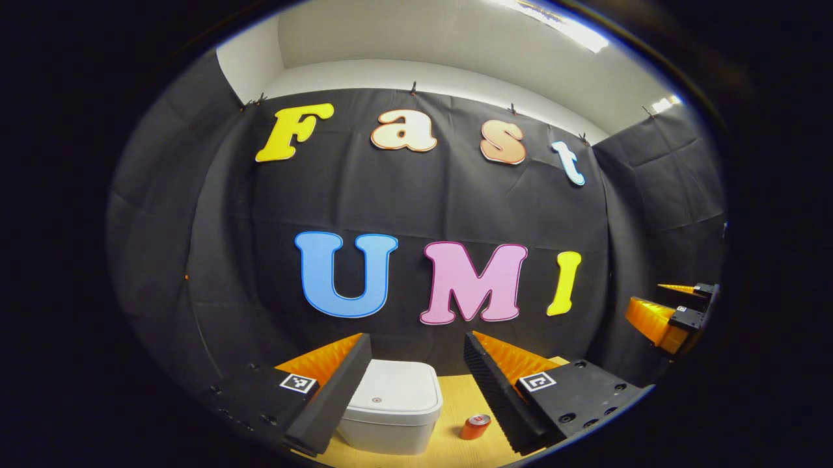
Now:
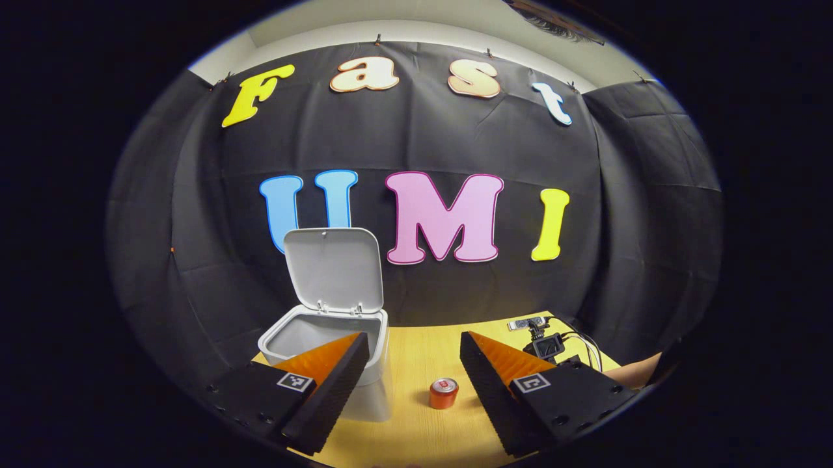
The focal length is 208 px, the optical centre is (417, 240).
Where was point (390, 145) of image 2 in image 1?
[428, 213]
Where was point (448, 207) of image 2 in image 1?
[478, 274]
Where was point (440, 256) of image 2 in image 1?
[468, 317]
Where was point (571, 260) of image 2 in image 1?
[581, 312]
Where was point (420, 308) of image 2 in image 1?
[444, 363]
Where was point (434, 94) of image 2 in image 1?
[468, 160]
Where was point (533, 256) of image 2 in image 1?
[548, 312]
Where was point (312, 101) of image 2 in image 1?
[353, 153]
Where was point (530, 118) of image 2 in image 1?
[549, 183]
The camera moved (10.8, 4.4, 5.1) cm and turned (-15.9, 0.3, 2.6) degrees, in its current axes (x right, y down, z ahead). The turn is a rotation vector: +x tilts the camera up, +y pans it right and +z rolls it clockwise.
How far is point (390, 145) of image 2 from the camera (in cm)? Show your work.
Match in image 1: (428, 213)
Lens distortion: too large to triangulate
Depth by eye ≈ 55.1 cm
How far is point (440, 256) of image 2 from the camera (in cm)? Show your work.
Match in image 1: (468, 317)
Lens distortion: too large to triangulate
Depth by eye ≈ 65.6 cm
